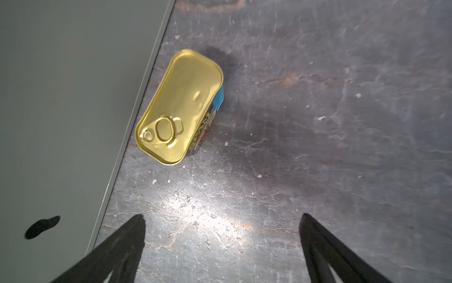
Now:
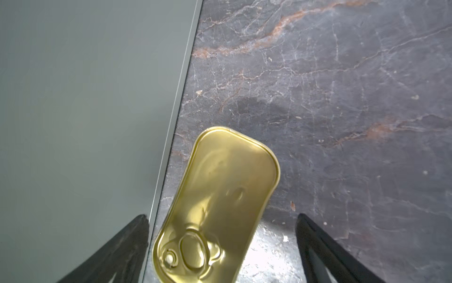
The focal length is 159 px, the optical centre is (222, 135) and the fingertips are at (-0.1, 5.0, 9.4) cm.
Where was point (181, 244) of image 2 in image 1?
[156, 126]
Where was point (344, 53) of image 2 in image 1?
[279, 27]
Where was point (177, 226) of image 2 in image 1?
[154, 115]
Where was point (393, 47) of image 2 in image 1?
[305, 30]
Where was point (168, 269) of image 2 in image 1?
[146, 142]
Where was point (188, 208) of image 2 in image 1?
[163, 103]
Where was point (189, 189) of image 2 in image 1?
[164, 91]
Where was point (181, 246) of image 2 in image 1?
[156, 127]
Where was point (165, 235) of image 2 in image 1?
[145, 121]
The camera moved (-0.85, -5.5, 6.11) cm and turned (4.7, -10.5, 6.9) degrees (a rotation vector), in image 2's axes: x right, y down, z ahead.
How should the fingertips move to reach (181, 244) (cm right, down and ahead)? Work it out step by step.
In image 1: (156, 126)
Lens distortion: small, but non-square pixels can throw off triangulation
Depth by eye ≈ 10.1 cm
Right of the camera ≈ -2.6 cm
Down from the camera ≈ 6.5 cm
Offset = (right, down, depth) - fingertips = (-2.6, 6.5, 10.1) - (-0.1, 5.0, 9.4) = (-2.5, 1.5, 0.7) cm
Between the fingers? maybe
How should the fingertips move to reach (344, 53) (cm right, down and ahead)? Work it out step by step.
In image 1: (279, 27)
Lens distortion: small
Without the rotation = (279, 27) rotated by (-4.7, 10.5, -6.9) degrees = (297, 30)
Shift in x = 297 - 344 = -47 px
Pixels from centre = 297 - 222 = 75 px
Depth = (focal length × move right - pixels from centre × move ahead) / shift = (159 × (-0.85) - 75 × 6.11) / (-47) = (-135.15 - 458.25) / (-47) = -593.4 / (-47) = 12.6 cm
Right of the camera ≈ 9.7 cm
Down from the camera ≈ -6.1 cm
Offset = (right, down, depth) - fingertips = (9.7, -6.1, 12.6) - (-0.1, 5.0, 9.4) = (9.8, -11.1, 3.2) cm
Between the fingers? no
